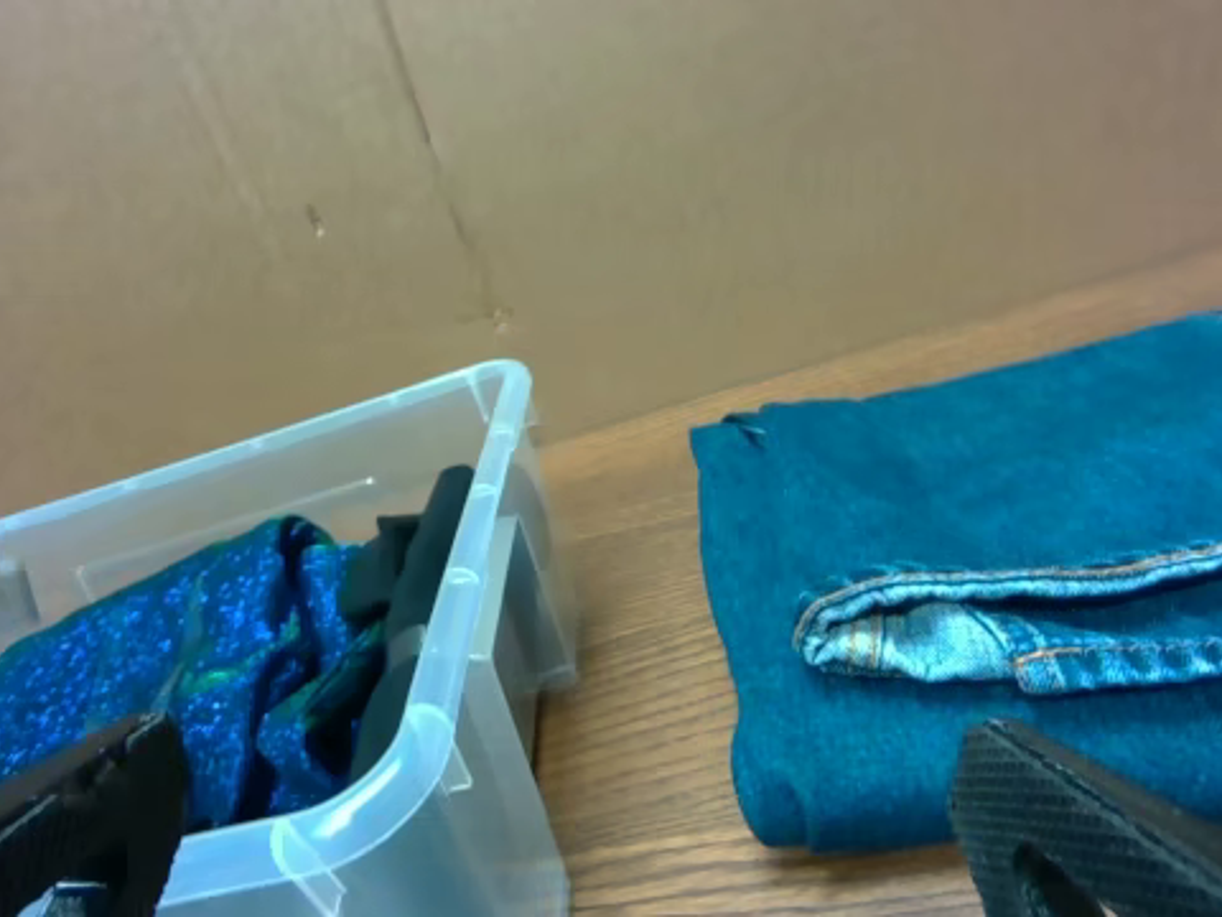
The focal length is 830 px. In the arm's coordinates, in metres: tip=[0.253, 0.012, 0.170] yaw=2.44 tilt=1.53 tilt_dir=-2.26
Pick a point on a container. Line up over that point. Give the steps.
Container: at (484, 811)
Going straight down, the gripper lands: below the picture
Gap right in the picture: about -0.061 m
Gap up in the picture: about 0.090 m
Picture right, in the arm's axes = (cos(yaw), sin(yaw)) = (cos(2.44), sin(2.44)) = (-0.764, 0.645)
Picture up, in the arm's axes = (-sin(yaw), cos(yaw)) = (-0.645, -0.764)
Move = gap right * picture right + gap up * picture up = -0.061 * (-0.764, 0.645) + 0.090 * (-0.645, -0.764) = (-0.011, -0.108) m
New position = tip + move = (0.253, 0.012) + (-0.011, -0.108) = (0.242, -0.096) m
Length of the move = sqrt((-0.011)^2 + (-0.108)^2) = 0.109 m
Lined up before moving (within 0.02 m)? 0.109 >= 0.02, so no
